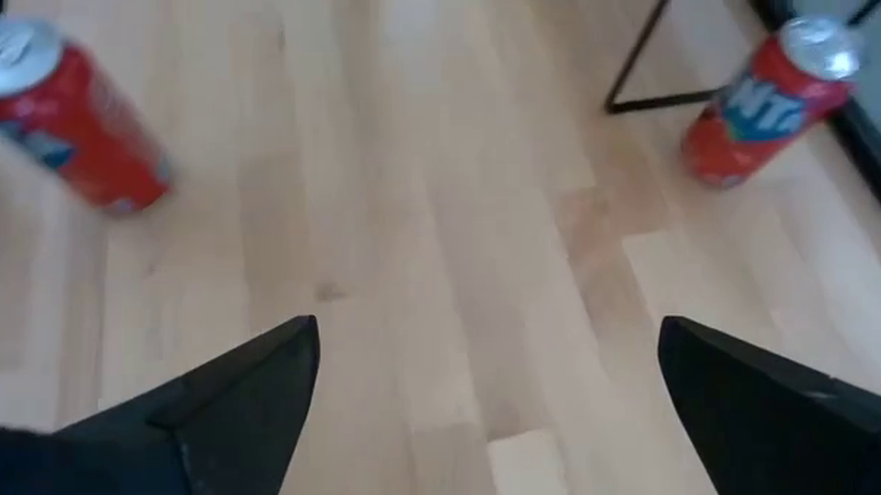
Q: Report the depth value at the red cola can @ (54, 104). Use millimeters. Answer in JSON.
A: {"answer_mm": 251}
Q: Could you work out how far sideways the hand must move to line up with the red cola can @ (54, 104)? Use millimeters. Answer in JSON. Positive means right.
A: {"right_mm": -221}
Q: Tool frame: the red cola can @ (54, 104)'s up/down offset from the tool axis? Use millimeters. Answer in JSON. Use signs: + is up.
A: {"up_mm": 47}
